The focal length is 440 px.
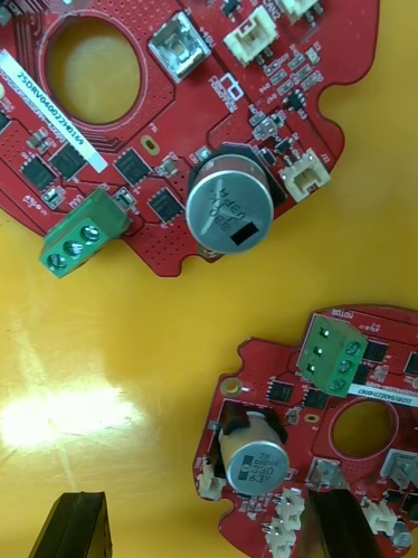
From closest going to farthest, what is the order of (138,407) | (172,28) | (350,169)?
(172,28) → (350,169) → (138,407)

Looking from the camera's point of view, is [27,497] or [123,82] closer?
[123,82]

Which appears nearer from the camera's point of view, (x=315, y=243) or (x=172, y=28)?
(x=172, y=28)

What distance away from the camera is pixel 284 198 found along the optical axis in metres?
0.094

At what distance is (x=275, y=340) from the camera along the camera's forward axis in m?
0.120

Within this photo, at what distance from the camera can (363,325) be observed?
0.117 m

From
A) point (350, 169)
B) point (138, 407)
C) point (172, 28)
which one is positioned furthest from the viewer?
point (138, 407)

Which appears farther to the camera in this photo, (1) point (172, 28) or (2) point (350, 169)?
(2) point (350, 169)

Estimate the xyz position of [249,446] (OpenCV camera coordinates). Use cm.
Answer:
(1.0, 4.1, 10.4)

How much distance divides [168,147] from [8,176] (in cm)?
3.6

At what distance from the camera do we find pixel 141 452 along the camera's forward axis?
0.132 metres

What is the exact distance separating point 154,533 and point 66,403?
6.1 cm

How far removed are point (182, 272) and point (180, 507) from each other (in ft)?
0.274

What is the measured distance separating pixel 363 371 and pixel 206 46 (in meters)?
0.090

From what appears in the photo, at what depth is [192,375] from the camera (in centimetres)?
12.3

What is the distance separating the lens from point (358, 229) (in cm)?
10.9

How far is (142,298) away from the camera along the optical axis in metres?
0.113

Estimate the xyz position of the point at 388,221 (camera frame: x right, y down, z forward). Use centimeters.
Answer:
(4.4, -1.4, 10.9)

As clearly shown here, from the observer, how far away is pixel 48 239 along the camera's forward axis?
9.3 cm

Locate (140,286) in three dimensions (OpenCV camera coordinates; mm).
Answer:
(-17, 2, 111)

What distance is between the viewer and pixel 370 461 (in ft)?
0.435

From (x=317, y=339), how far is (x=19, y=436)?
3.58 inches

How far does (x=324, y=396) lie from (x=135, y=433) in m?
0.056
